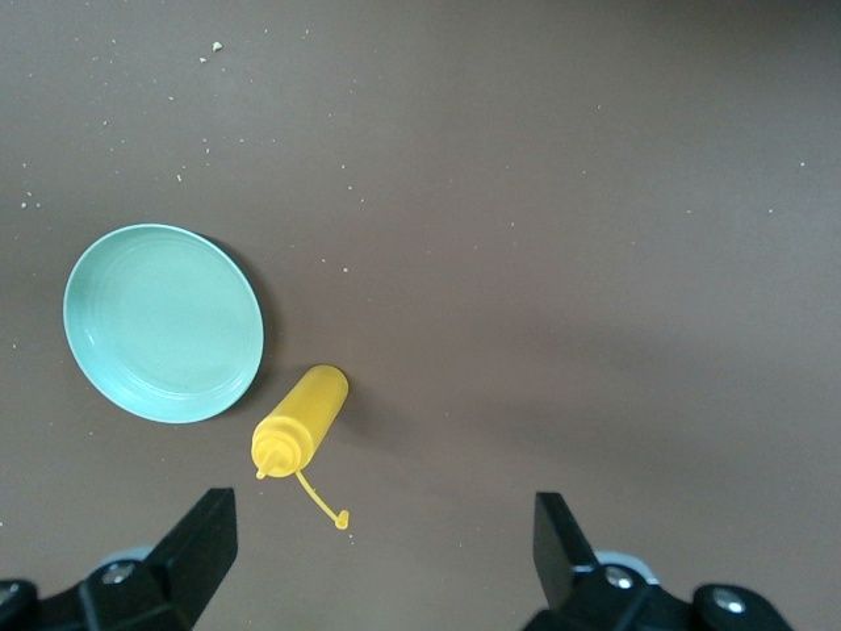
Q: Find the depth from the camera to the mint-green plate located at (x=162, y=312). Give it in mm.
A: Roughly 505 mm from the viewpoint.
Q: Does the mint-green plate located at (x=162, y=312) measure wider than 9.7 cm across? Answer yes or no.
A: yes
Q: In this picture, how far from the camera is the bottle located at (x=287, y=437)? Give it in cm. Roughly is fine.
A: Roughly 37 cm.
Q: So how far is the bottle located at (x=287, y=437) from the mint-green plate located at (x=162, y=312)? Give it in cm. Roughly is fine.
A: That's roughly 23 cm.
